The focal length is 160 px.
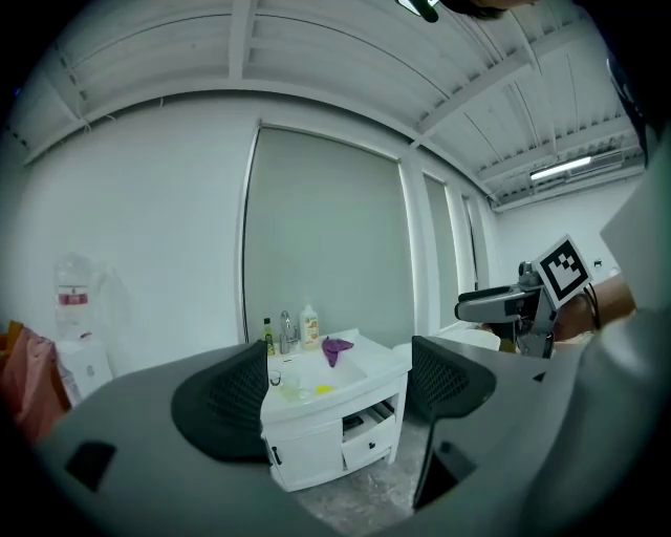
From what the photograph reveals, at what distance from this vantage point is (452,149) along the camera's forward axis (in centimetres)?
164.9

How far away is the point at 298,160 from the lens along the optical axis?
1166mm

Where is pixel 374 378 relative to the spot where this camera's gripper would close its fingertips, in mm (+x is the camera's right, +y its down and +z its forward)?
(153, 422, 472)

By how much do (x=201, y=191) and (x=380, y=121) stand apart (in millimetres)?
1688

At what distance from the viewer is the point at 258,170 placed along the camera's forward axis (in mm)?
1030

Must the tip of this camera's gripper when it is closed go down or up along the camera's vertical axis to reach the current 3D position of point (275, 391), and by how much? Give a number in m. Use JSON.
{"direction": "down", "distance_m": 0.560}

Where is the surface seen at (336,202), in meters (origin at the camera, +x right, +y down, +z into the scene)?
(-0.007, -0.536, 1.279)

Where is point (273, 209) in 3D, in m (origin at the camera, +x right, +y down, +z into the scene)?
(-0.460, -0.415, 1.064)

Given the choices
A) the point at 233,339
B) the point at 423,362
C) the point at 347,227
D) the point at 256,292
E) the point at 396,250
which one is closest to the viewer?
the point at 423,362

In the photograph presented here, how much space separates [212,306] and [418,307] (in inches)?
70.41

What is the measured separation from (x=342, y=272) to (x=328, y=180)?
2.605 ft

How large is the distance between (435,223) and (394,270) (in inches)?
39.87

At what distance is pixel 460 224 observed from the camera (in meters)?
1.985

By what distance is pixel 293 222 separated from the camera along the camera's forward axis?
1118 mm

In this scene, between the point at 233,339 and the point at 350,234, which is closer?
the point at 233,339

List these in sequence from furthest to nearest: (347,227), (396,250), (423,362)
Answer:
(396,250) > (347,227) > (423,362)

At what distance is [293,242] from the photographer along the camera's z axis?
110.8cm

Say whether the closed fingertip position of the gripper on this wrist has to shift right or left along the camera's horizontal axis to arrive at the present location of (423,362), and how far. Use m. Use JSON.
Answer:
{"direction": "right", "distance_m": 0.039}

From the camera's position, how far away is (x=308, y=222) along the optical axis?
1.168 meters

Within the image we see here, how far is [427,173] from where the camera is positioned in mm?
1898

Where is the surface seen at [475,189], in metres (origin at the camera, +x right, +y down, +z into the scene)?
(2.745, -1.531, 2.356)

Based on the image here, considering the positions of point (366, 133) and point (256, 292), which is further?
point (366, 133)

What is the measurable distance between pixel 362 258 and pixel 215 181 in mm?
1210

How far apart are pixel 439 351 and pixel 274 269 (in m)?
1.088

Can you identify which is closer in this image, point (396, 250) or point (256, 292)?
point (256, 292)

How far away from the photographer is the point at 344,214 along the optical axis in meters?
1.303

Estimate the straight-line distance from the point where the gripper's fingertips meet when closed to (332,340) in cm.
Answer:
93.3
